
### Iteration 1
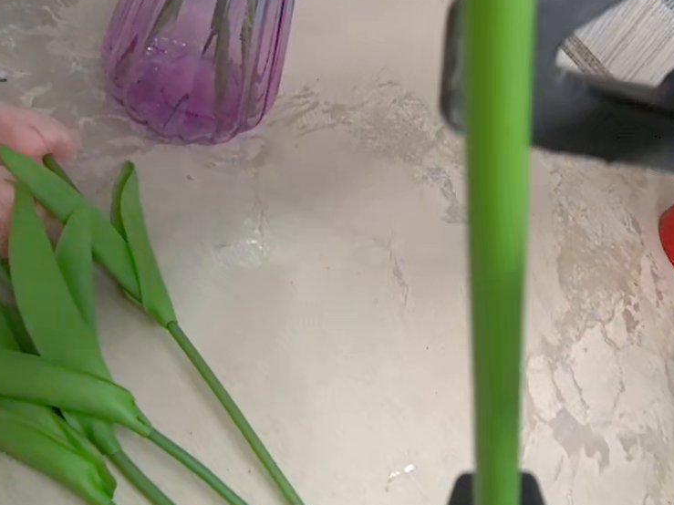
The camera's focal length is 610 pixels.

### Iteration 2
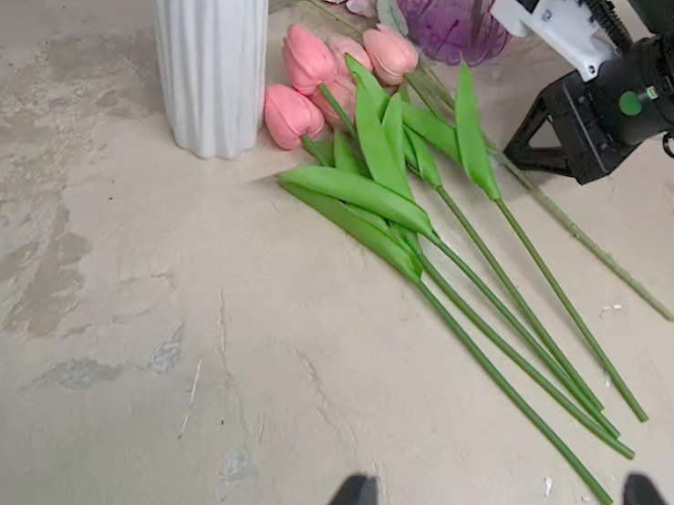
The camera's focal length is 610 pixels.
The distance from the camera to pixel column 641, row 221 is 45cm.
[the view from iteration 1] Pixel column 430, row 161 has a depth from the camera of 51cm.
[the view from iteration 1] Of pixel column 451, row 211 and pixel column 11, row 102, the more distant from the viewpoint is pixel column 451, row 211.
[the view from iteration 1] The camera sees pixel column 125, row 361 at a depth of 36cm.
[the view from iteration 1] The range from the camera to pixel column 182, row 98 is 41cm.
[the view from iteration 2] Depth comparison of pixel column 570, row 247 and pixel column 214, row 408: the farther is pixel column 570, row 247.
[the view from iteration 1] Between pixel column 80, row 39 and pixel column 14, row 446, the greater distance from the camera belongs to pixel column 80, row 39.
